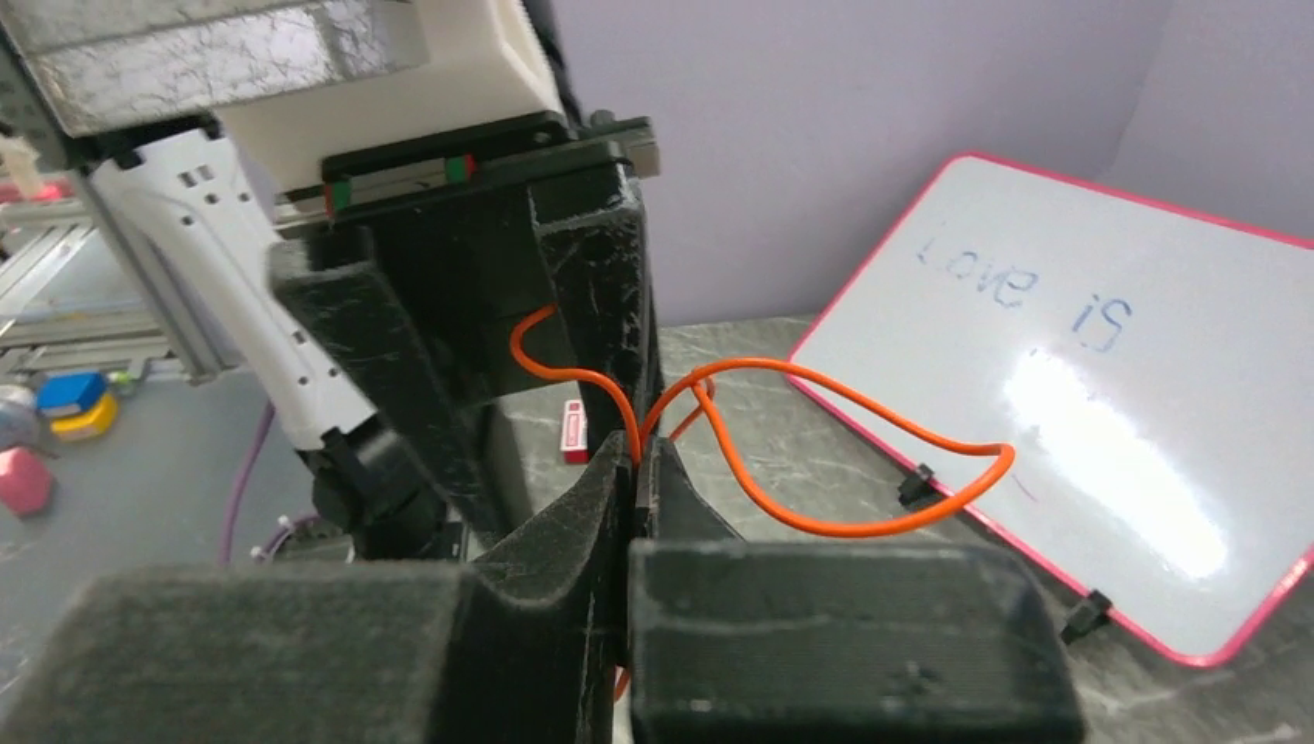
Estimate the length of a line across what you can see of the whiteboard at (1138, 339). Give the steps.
True size ≈ 29.6 cm
Edge pixels: (996, 532), (1224, 223)
Size in pixels = √((1224 − 996)² + (532 − 223)²) = 384 px
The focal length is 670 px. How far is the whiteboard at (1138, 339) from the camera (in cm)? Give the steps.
Distance from the camera = focal length × true size ÷ size in pixels = 670 × 29.6 ÷ 384 = 51.6 cm
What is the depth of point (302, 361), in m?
0.417
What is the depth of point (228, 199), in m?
0.387
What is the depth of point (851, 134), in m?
0.691
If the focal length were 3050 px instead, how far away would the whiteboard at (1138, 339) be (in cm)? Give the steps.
Distance from the camera = focal length × true size ÷ size in pixels = 3050 × 29.6 ÷ 384 = 235.1 cm
